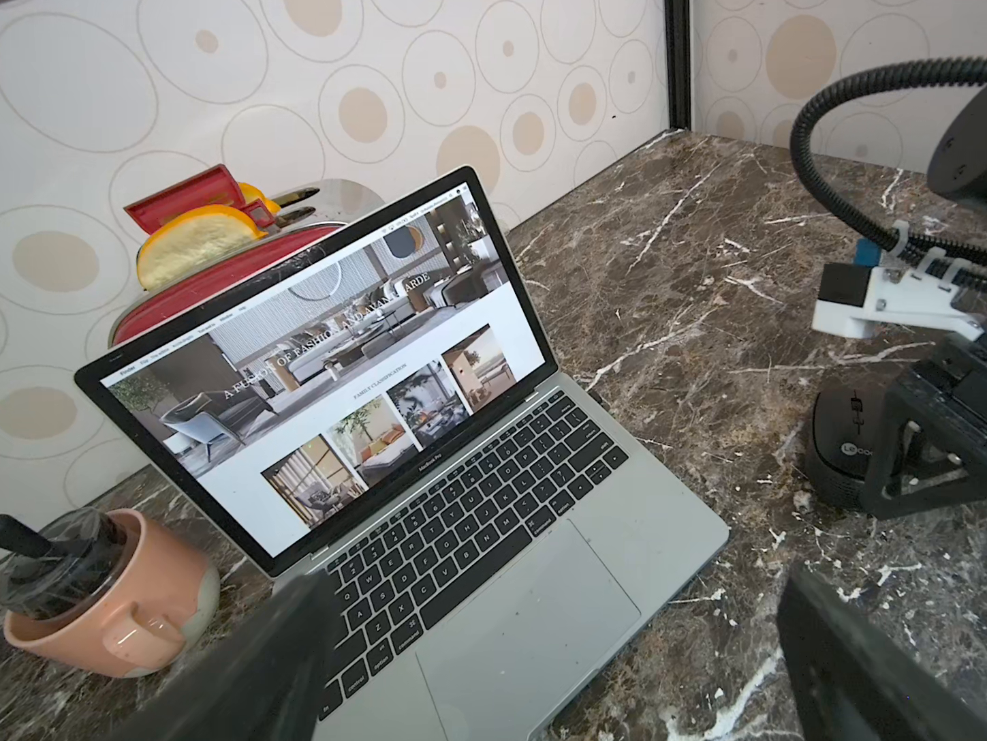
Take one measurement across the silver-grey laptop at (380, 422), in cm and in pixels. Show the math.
Physical size: about 33.2 cm
Opposite edges: (277, 263), (564, 704)
Apparent size = sqrt((564 - 277)^2 + (704 - 263)^2) = 526 px
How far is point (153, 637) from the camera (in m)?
0.313
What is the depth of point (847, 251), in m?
0.502
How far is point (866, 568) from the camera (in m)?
0.296
